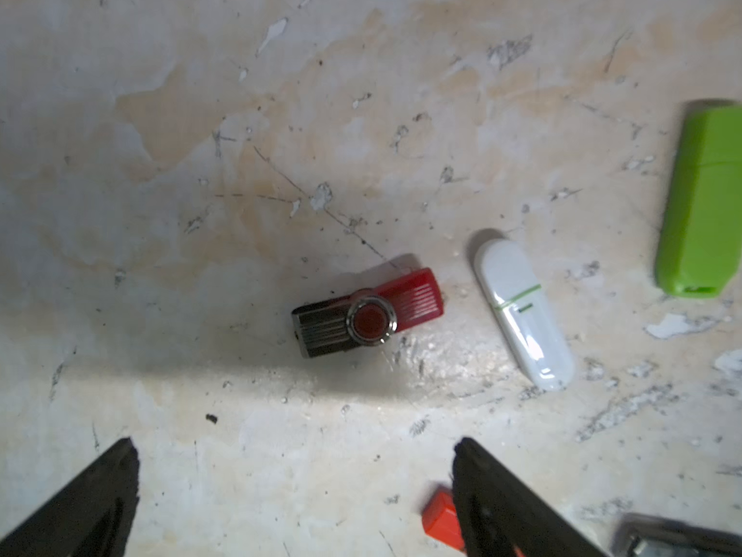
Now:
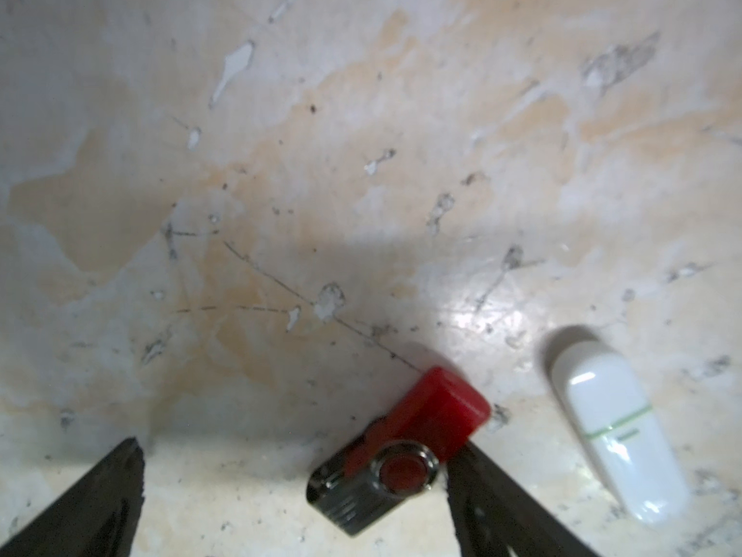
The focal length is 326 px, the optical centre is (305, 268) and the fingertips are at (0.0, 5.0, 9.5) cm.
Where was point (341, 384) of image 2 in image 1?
[325, 263]
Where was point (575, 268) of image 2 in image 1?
[488, 185]
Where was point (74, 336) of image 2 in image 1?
[138, 209]
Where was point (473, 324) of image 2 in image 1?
[420, 222]
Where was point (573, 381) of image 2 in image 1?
[487, 265]
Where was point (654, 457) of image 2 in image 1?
[546, 329]
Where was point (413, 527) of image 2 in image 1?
[374, 394]
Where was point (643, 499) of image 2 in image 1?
[541, 367]
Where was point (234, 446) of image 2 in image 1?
[242, 310]
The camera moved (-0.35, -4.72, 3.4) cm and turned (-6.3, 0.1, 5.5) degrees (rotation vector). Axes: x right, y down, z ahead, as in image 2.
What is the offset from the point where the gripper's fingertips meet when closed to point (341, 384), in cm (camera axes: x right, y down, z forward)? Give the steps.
Same point in image 1: (325, 263)
Lens distortion: small
With the camera's turn undone = (325, 263) rotated by (6.3, -0.1, -5.5) degrees = (322, 225)
Parallax in y = 225 - 384 = -159 px
Pixels from centre = 225 - 268 = -43 px
Depth = (focal length * move down - pixels from centre * move ahead) / parallax = (326 * (-4.72) - (-43) * 3.4) / (-159) = (-1538.72 - (-146.2)) / (-159) = -1392.52 / (-159) = 8.8 cm
Right of the camera ~ 1.0 cm
Down from the camera ~ 2.9 cm
From the fingertips = (right, down, depth) - fingertips = (1.0, 2.9, 8.8) - (0.0, 5.0, 9.5) = (1.0, -2.1, -0.7) cm
Between the fingers? no
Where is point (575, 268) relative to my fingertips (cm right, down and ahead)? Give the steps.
Same point in image 1: (488, 185)
Lens distortion: small
With the camera's turn undone = (488, 185) rotated by (6.3, -0.1, -5.5) degrees = (483, 128)
Parallax in y = 128 - 268 = -140 px
Pixels from centre = 128 - 268 = -140 px
Depth = (focal length * move down - pixels from centre * move ahead) / parallax = (326 * (-4.72) - (-140) * 3.4) / (-140) = (-1538.72 - (-476)) / (-140) = -1062.72 / (-140) = 7.6 cm
Right of the camera = (x - centre x) * depth / focal length = (575 - 305) * 7.6 / 326 = 6.3 cm
Down from the camera = (y - centre y) * depth / focal length = (268 - 268) * 7.6 / 326 = 0.0 cm
From the fingertips = (right, down, depth) - fingertips = (6.3, 0.0, 7.6) - (0.0, 5.0, 9.5) = (6.3, -5.0, -1.9) cm
Between the fingers? no
